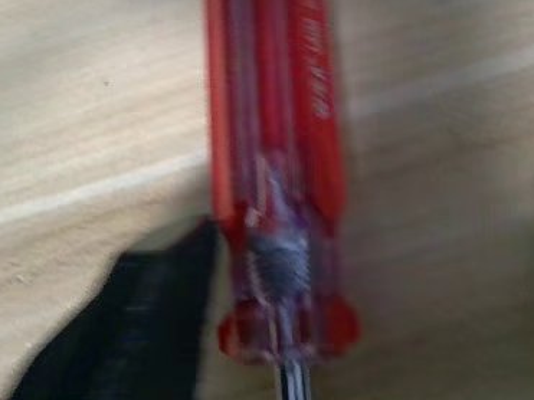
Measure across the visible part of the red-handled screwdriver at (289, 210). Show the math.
Actual size ≈ 2.3 cm
Edge pixels: (213, 213), (343, 208)
Size in the image = √((343 - 213)² + (213 - 208)²) = 130 px
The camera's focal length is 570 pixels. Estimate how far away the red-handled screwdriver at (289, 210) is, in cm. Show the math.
Distance = focal length × actual size / size in the image = 570 × 2.3 / 130 = 10.1 cm
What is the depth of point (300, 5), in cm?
10.9
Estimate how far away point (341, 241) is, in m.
0.112
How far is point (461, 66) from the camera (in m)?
0.120
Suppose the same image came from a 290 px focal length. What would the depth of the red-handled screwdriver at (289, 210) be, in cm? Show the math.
Distance = focal length × actual size / size in the image = 290 × 2.3 / 130 = 5.1 cm
